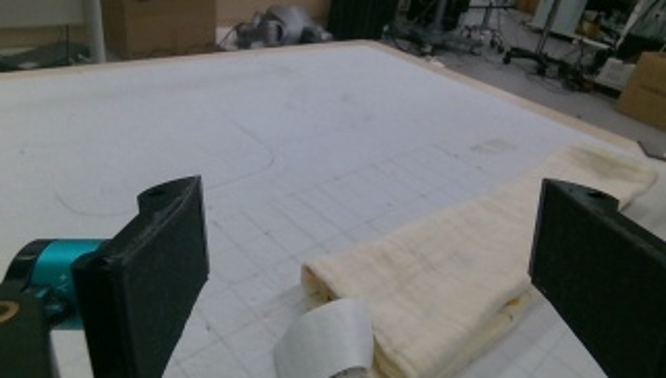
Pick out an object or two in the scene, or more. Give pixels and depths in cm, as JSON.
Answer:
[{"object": "white label", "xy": [326, 347], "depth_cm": 17.0}]

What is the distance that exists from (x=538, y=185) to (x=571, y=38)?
4008 millimetres

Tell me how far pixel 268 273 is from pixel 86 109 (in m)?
0.23

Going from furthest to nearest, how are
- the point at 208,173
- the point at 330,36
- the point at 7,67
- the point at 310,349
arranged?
the point at 330,36, the point at 7,67, the point at 208,173, the point at 310,349

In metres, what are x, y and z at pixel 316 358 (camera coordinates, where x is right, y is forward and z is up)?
(-0.006, 0.169, -0.063)

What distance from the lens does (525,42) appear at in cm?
373.7

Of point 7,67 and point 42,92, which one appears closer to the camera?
point 42,92

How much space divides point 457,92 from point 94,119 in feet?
1.28

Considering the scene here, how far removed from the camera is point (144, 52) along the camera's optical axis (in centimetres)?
233.9

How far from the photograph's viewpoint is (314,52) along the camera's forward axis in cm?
58.9

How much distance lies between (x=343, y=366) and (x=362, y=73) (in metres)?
0.43

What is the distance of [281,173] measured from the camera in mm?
317

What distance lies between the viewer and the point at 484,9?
12.309 ft

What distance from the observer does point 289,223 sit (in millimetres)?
269

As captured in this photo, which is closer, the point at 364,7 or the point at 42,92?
the point at 42,92

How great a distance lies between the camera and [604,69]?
324.5 cm

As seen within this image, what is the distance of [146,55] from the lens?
7.705 ft

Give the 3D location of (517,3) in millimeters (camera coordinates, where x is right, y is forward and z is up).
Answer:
(1611, 3918, 1622)
